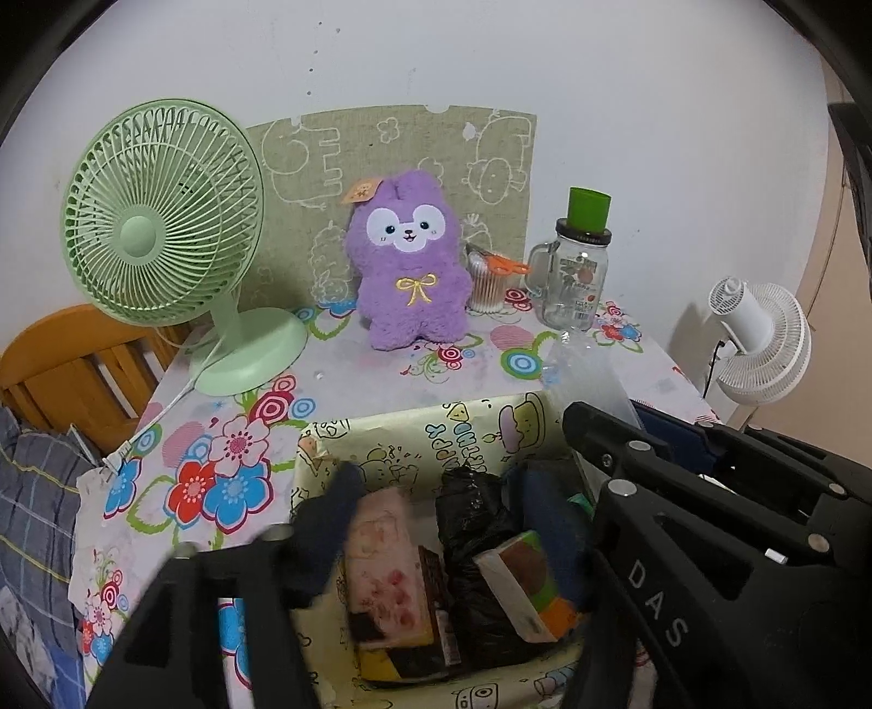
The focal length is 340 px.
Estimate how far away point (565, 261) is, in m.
0.370
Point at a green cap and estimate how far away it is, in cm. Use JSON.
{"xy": [588, 205], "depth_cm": 32.3}
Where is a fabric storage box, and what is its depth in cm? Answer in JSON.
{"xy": [407, 449], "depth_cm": 19.4}
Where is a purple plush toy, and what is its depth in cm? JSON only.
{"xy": [404, 235], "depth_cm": 34.8}
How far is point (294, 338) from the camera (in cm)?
38.9
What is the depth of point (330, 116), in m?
0.308
